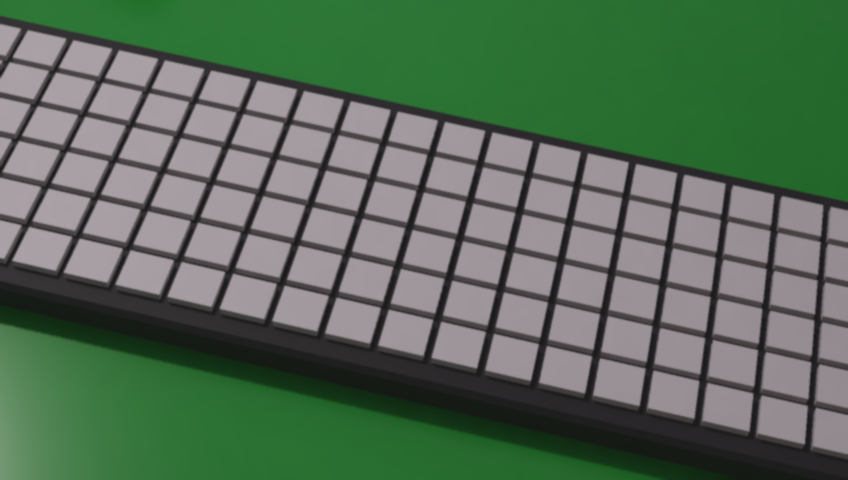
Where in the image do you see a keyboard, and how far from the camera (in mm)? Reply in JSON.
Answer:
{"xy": [425, 256], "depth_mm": 570}

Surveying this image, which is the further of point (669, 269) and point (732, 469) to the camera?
point (669, 269)

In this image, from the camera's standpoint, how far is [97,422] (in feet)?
1.757

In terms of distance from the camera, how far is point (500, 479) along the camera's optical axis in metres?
0.534

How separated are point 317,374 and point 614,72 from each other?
0.204m

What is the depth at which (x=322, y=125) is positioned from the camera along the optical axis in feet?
1.992

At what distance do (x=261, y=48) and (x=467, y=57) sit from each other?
0.087 meters

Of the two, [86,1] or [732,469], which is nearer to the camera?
[732,469]

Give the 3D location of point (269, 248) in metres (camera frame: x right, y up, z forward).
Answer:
(-0.056, -0.003, 0.567)

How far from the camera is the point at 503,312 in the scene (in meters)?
0.557

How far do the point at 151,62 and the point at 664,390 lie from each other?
24.0cm

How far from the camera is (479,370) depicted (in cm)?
54.4

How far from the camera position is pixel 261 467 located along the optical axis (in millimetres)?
530

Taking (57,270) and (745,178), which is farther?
(745,178)

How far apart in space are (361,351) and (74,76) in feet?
0.560

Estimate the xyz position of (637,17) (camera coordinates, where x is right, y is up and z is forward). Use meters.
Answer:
(0.094, 0.098, 0.688)

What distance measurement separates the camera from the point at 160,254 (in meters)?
0.564

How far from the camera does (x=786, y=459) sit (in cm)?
53.1
